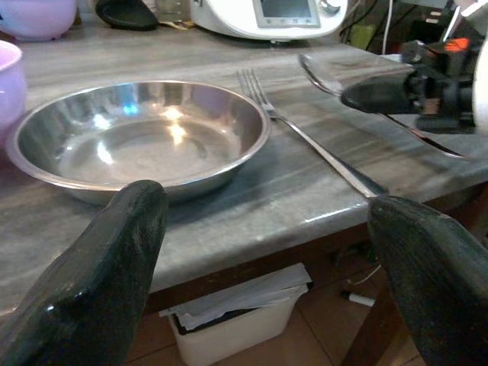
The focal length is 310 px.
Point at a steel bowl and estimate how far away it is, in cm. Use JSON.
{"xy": [181, 135], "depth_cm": 24.2}
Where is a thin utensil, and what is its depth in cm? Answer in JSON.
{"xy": [361, 182], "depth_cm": 21.2}
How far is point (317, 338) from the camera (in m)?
0.853
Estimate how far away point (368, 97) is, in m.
0.262
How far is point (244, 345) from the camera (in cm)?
81.1
